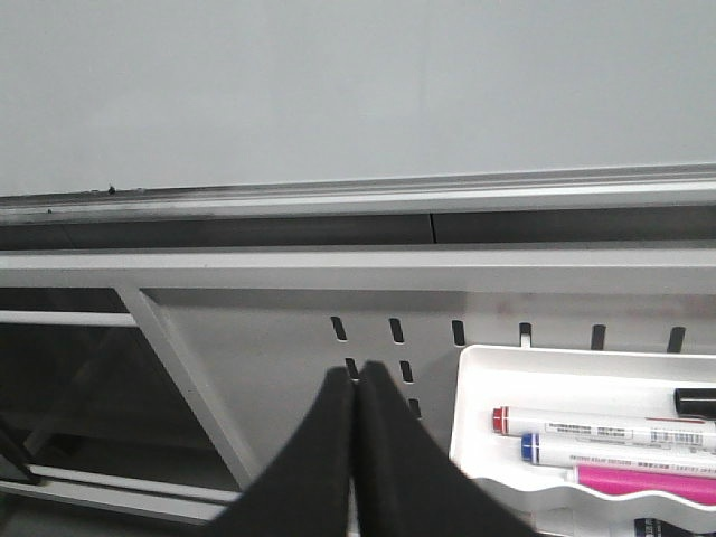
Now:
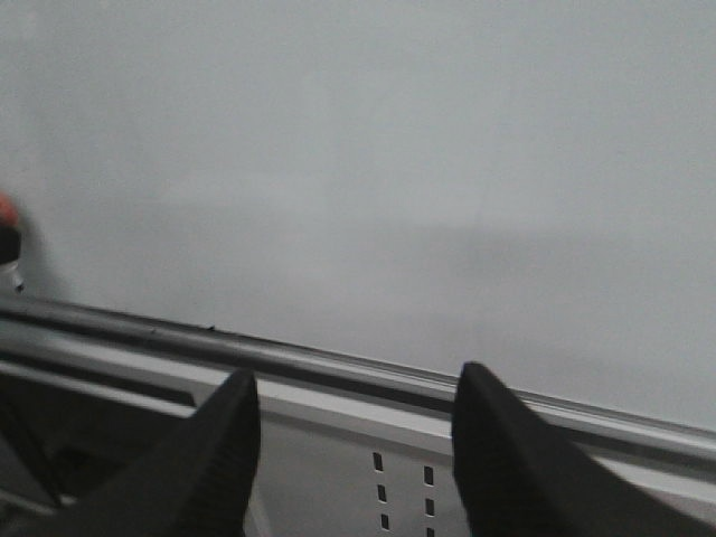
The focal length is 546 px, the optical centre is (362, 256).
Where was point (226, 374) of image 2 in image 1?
[147, 253]
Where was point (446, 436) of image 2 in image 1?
[403, 266]
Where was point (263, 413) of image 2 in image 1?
[201, 295]
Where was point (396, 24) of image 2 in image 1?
out of view
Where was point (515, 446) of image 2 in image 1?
on the gripper
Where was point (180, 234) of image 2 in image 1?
[36, 57]
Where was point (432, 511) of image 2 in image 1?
[410, 376]
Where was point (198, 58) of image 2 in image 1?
out of view
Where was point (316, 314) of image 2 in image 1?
[221, 135]
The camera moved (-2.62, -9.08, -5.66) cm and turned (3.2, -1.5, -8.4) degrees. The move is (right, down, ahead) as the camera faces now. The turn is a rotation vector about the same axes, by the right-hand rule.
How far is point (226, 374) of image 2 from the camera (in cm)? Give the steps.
Match in image 1: (147, 253)
Lens distortion: small
Without the rotation = (147, 253) rotated by (-3.2, 1.5, 8.4) degrees = (164, 253)
Shift in y = 253 − 374 = -121 px
Pixels from centre = 253 − 256 = -3 px
Depth = (focal length × move down − pixels from centre × move ahead) / shift = (546 × (-9.08) − (-3) × (-5.66)) / (-121) = (-4957.68 − 16.98) / (-121) = -4974.66 / (-121) = 41.1 cm
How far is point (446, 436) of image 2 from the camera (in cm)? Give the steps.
Match in image 1: (403, 266)
Lens distortion: small
Without the rotation = (403, 266) rotated by (-3.2, 1.5, 8.4) degrees = (413, 303)
Shift in y = 303 − 436 = -133 px
Pixels from centre = 303 − 256 = 47 px
Depth = (focal length × move down − pixels from centre × move ahead) / shift = (546 × (-9.08) − 47 × (-5.66)) / (-133) = (-4957.68 − (-266.02)) / (-133) = -4691.66 / (-133) = 35.3 cm
